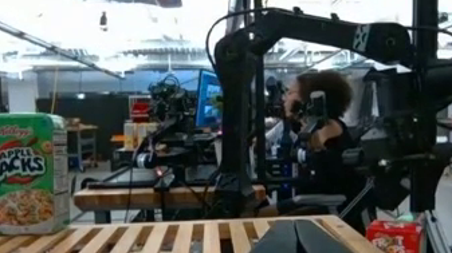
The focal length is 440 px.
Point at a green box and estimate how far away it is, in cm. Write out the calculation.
Pixel: (23, 137)
Edge pixels: (21, 114), (26, 233)
Span in pixels = √((26 − 21)² + (233 − 114)²) = 119 px
Actual span ≈ 10.6 cm
Distance = focal length × actual span / span in pixels = 440 × 10.6 / 119 = 39.2 cm
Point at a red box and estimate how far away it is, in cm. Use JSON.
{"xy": [396, 237], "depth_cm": 62.2}
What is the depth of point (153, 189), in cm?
180.2
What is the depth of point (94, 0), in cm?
492.1
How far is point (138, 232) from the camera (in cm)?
43.7
